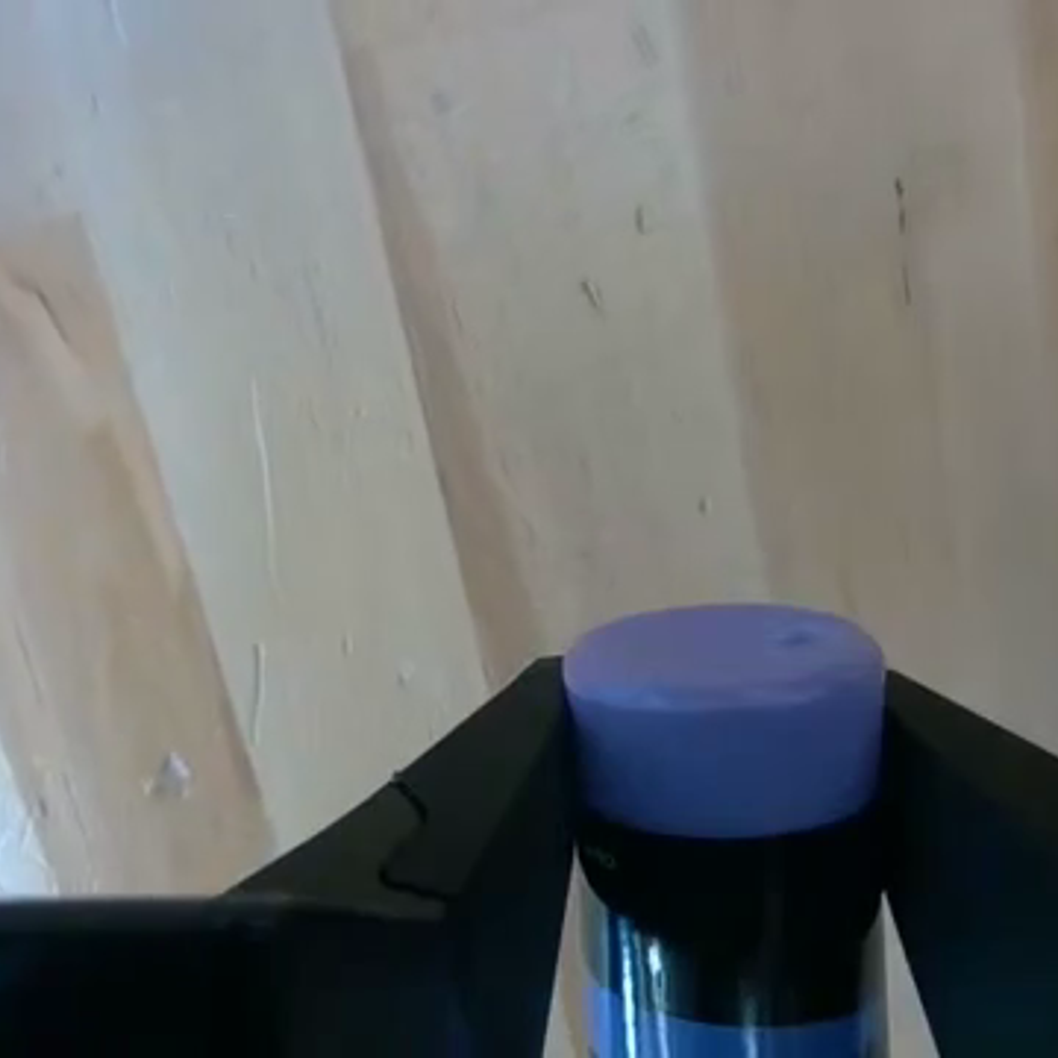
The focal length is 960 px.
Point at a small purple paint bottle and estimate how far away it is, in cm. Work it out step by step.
Location: (724, 692)
Endpoints: (581, 833), (872, 831)
Apparent size = √((872 - 581)² + (833 - 831)²) = 291 px
Actual size ≈ 2.8 cm
Distance from the camera = focal length · actual size / apparent size = 960 · 2.8 / 291 = 9.2 cm
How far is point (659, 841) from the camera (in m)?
0.087
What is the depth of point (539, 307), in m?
0.138
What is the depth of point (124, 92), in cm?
13.4
